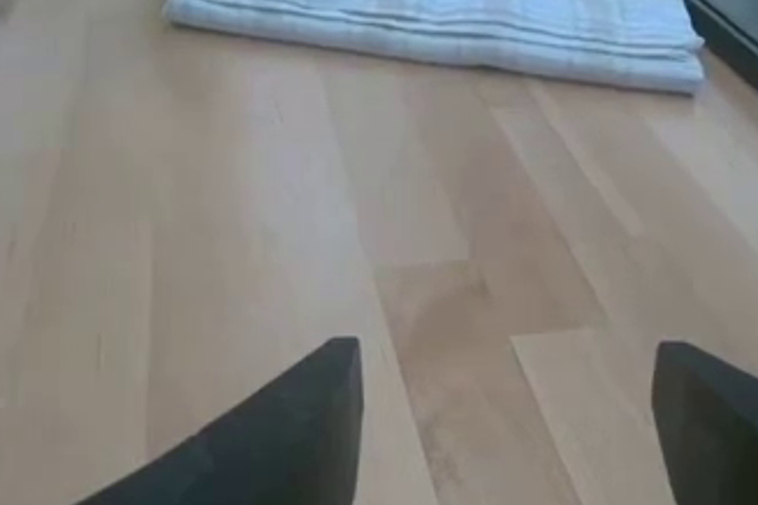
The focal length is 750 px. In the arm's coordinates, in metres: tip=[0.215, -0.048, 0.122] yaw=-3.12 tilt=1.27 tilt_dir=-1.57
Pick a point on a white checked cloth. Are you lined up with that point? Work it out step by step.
White checked cloth: pixel (557, 17)
Where the gripper would land if lowered straight down: below the image
Error right in the image ≈ 0.084 m
Error up in the image ≈ 0.430 m
Image right, in the arm's axes = (cos(yaw), sin(yaw)) = (cos(-3.12), sin(-3.12)) = (-1.000, -0.022)
Image up, in the arm's axes = (-sin(yaw), cos(yaw)) = (0.022, -1.000)
Move = error right · image right + error up · image up = 0.084 · (-1.000, -0.022) + 0.430 · (0.022, -1.000) = (-0.075, -0.432) m
Target = tip + move = (0.215, -0.048) + (-0.075, -0.432) = (0.140, -0.480) m
Length of the move = √((-0.075)² + (-0.432)²) = 0.438 m
Lined up (within 0.02 m)? 0.438 ≥ 0.02, so no
